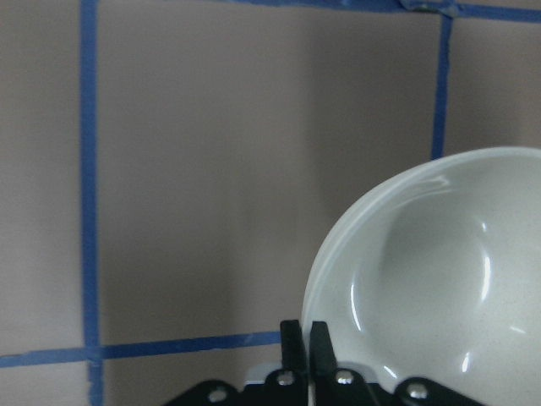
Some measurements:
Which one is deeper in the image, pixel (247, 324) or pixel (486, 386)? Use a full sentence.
As for pixel (486, 386) and pixel (247, 324), the farther away is pixel (247, 324).
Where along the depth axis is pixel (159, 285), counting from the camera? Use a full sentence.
Looking through the camera, pixel (159, 285) is about 24.4 cm away.
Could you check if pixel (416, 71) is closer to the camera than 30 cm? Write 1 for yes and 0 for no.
1
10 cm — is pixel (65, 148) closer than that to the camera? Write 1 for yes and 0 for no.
0
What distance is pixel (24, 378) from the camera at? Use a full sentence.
The depth at pixel (24, 378) is 23.5 cm.
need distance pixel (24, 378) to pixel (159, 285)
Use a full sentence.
The 3D distance between pixel (24, 378) and pixel (159, 285) comes to 9.7 cm.
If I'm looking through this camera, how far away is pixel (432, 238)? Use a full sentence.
Looking through the camera, pixel (432, 238) is about 20.1 cm away.
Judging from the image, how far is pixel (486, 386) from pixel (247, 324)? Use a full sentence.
As the crow flies, pixel (486, 386) to pixel (247, 324) is 13.9 cm.
